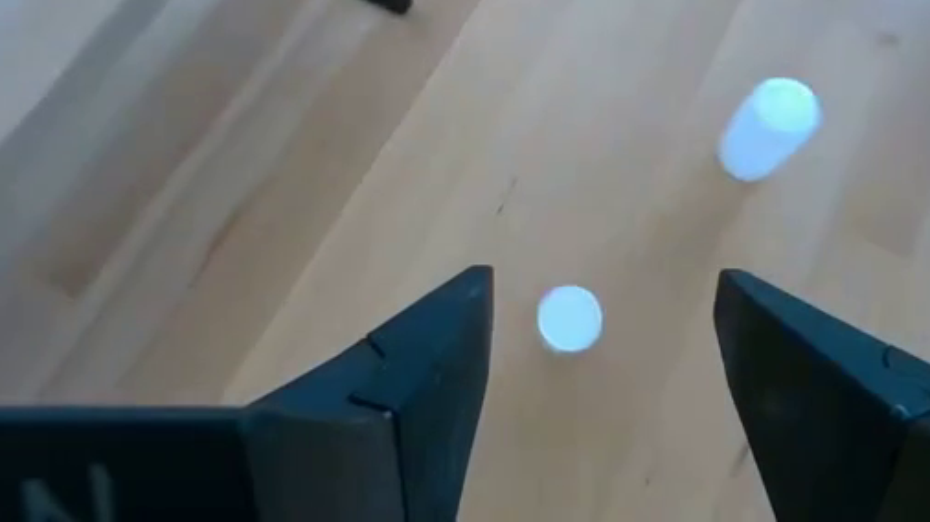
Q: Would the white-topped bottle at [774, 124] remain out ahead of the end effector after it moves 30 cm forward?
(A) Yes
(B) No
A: B
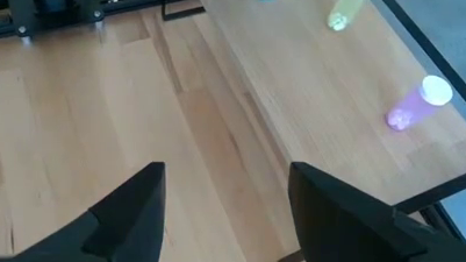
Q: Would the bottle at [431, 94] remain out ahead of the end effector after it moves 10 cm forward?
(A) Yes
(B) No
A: A
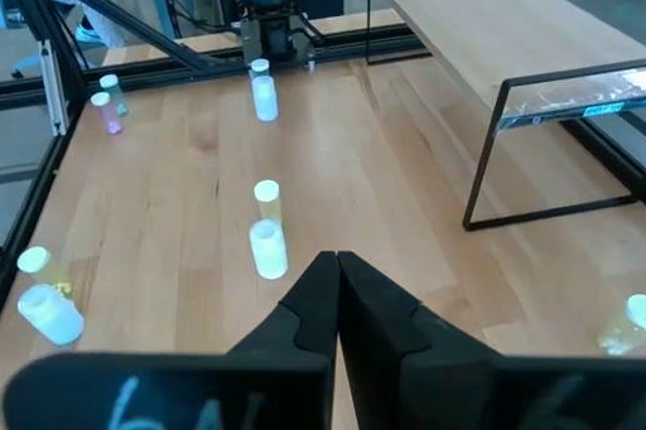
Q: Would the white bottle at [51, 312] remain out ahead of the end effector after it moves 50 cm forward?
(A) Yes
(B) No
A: B
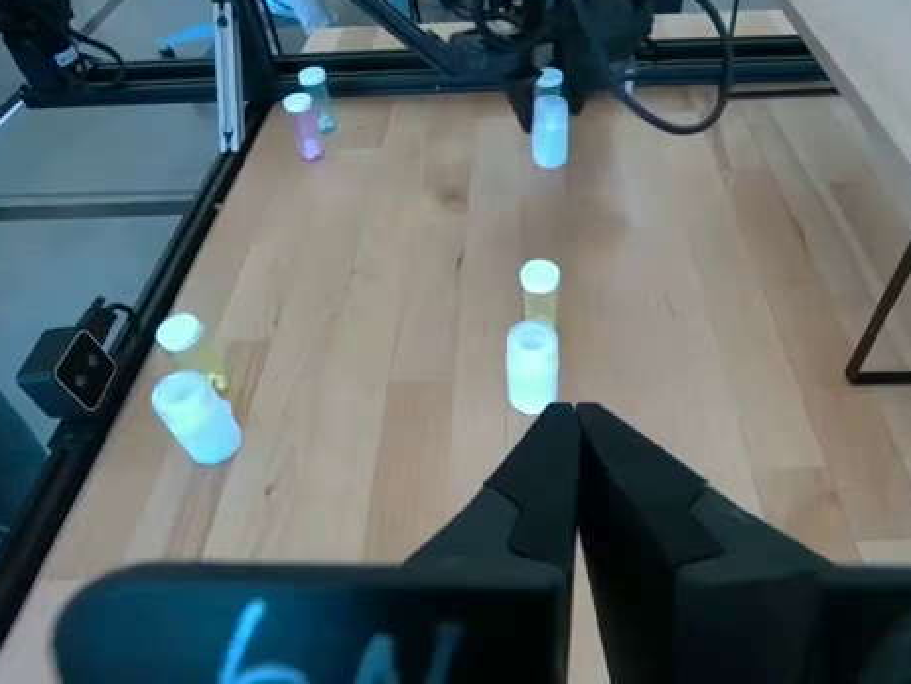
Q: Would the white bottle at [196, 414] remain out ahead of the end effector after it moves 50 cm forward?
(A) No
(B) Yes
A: A
